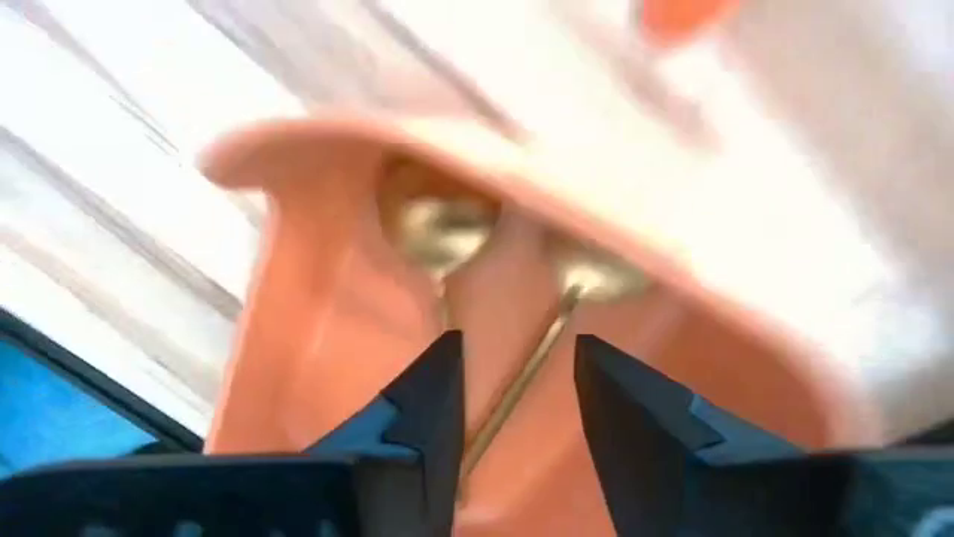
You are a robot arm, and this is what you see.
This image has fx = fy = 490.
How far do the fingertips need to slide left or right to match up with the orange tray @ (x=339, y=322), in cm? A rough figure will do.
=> Something like 7 cm left.
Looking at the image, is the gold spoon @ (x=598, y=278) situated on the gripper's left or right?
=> right
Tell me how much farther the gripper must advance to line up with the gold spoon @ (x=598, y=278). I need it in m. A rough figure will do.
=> Something like 0.07 m.
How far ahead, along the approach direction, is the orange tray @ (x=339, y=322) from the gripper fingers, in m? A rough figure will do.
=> Around 0.08 m forward.
